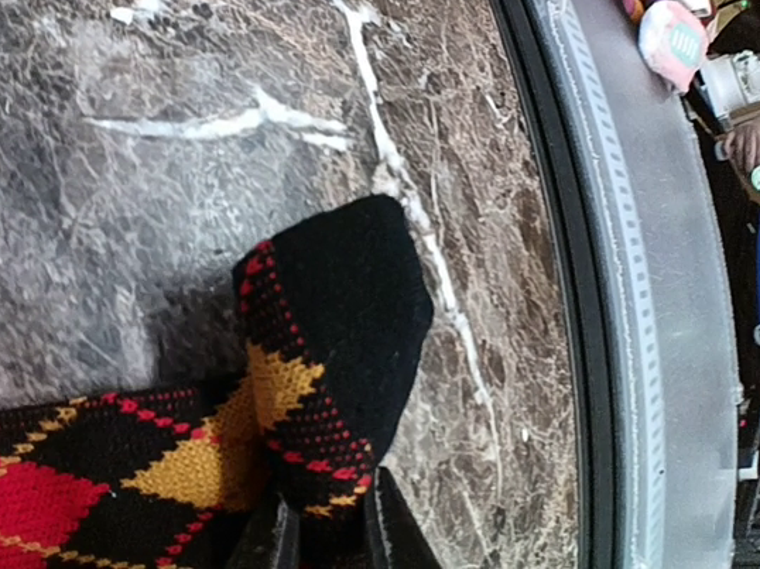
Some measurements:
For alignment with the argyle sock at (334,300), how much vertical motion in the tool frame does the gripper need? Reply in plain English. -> Seen from the wrist camera, the argyle sock at (334,300) sits off the gripper axis vertically, at 4.3 cm up.
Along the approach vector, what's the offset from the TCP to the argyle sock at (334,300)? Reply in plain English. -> For the fingertips to be even with the argyle sock at (334,300), the arm must advance 0.8 cm.
